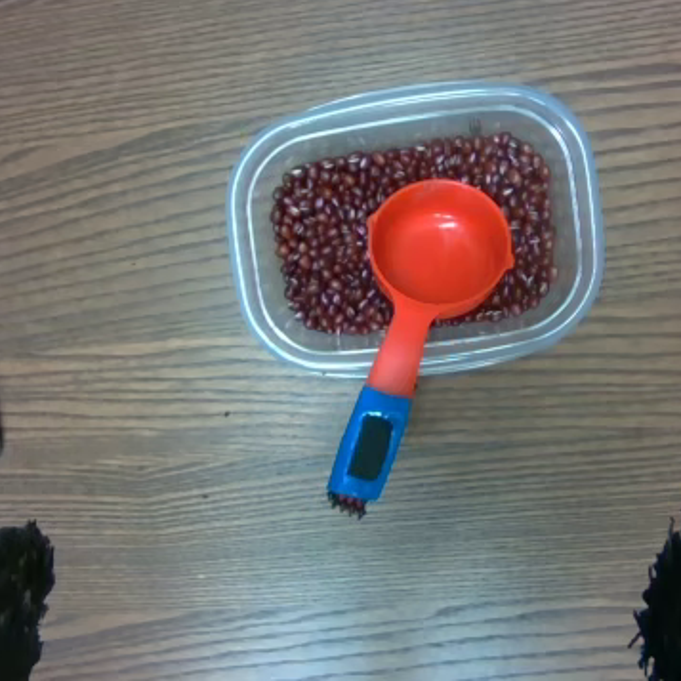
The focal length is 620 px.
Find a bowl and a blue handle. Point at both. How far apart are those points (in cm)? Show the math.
Bowl: pixel (397, 117), depth ≈ 26.7 cm
Blue handle: pixel (369, 449), depth ≈ 25.6 cm
Gap in the image plane ≈ 14.2 cm
Depth gap = 26.7 - 25.6 = 1.1 cm
Distance = sqrt(gap in the image plane^2 + depth gap^2) = sqrt(14.2^2 + 1.1^2) = 14.2 cm
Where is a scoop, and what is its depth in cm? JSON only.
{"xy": [441, 233], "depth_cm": 28.6}
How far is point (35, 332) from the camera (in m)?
0.367
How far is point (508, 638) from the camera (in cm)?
34.9
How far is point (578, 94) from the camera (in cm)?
32.4
